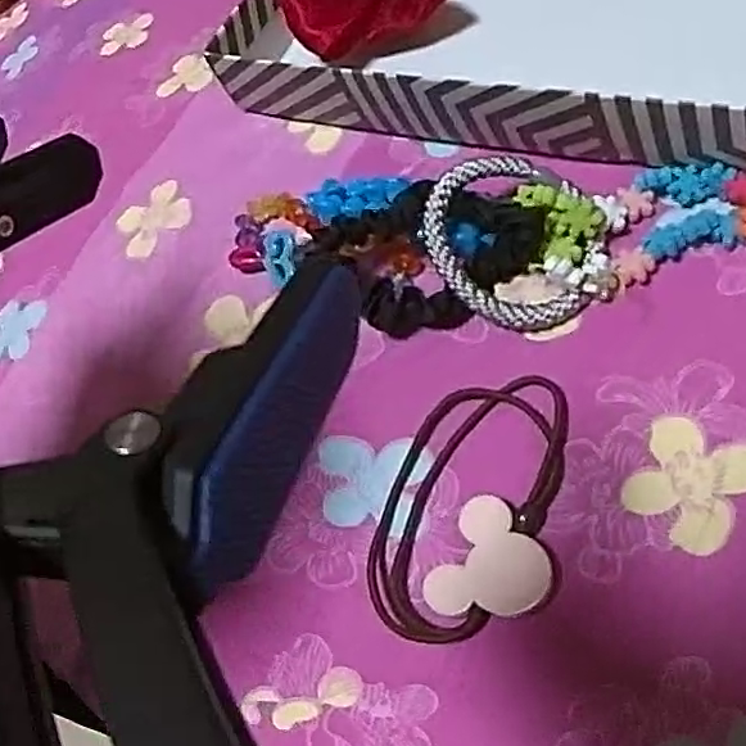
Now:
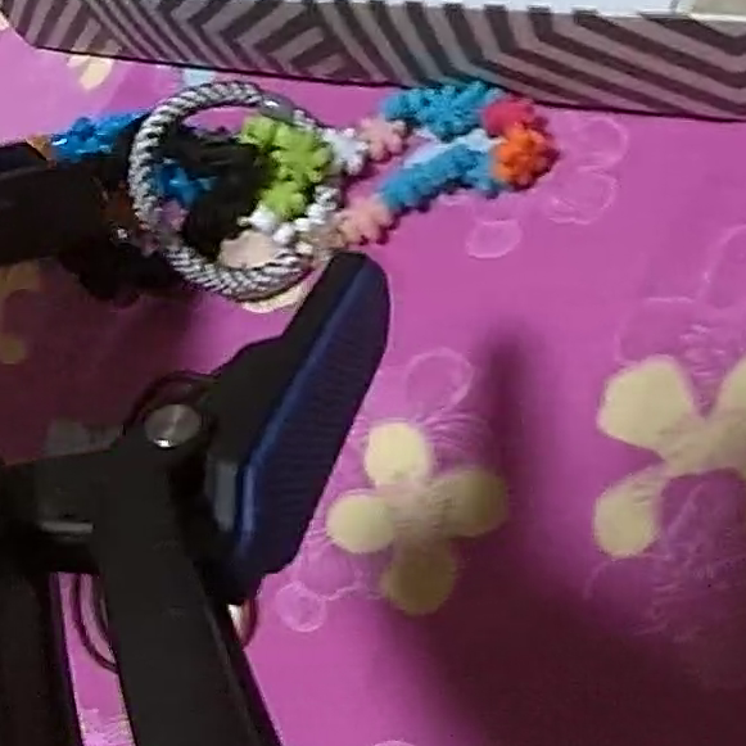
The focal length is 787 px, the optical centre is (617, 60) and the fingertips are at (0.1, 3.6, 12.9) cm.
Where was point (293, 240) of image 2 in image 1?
[582, 282]
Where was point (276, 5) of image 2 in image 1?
[556, 98]
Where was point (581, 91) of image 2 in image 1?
out of view
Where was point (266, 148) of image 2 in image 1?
[546, 210]
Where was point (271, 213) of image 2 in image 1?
[562, 261]
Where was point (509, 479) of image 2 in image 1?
out of view
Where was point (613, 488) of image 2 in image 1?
out of view
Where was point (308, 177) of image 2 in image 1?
[583, 233]
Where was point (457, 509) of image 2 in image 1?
[728, 475]
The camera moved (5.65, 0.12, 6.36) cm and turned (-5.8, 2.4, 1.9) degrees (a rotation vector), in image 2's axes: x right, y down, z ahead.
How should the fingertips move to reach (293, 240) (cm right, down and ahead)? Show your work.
Match in image 1: (582, 282)
Lens distortion: too large to triangulate
Depth by eye ~ 16.9 cm
Right of the camera ~ -7.5 cm
Down from the camera ~ 4.2 cm
Offset = (right, down, depth) - fingertips = (-7.5, 4.2, 16.9) - (0.1, 3.6, 12.9) = (-7.6, 0.6, 4.0) cm
Would the fingertips close on that exact spot? no
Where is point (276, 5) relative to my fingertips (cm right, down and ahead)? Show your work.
Match in image 1: (556, 98)
Lens distortion: too large to triangulate
Depth by eye ~ 18.5 cm
Right of the camera ~ -8.6 cm
Down from the camera ~ -1.4 cm
Offset = (right, down, depth) - fingertips = (-8.6, -1.4, 18.5) - (0.1, 3.6, 12.9) = (-8.7, -5.0, 5.6) cm
Would the fingertips close on that exact spot? no
